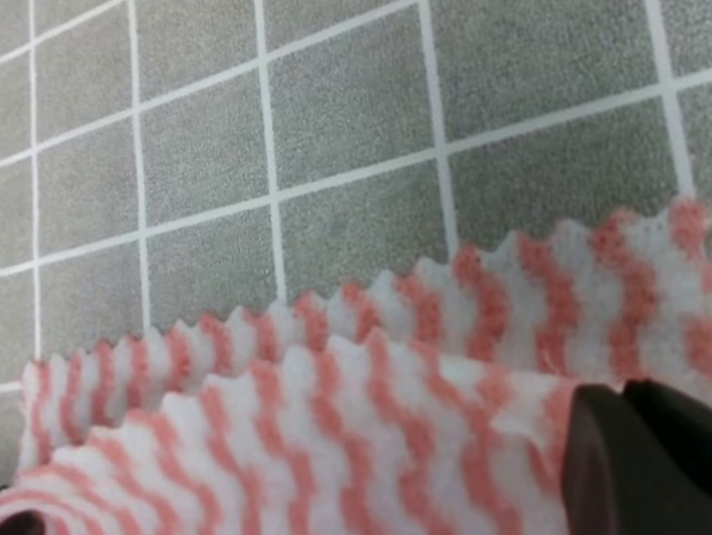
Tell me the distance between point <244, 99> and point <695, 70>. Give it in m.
0.112 metres
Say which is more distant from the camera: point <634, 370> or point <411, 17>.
Point <411, 17>
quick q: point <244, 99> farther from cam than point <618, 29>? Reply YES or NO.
YES
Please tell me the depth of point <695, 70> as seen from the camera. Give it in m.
0.145 metres
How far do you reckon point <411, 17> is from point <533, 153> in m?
0.048 metres
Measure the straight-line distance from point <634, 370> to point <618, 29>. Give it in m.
0.069 metres
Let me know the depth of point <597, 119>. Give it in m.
0.153 metres
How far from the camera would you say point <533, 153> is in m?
0.159 metres
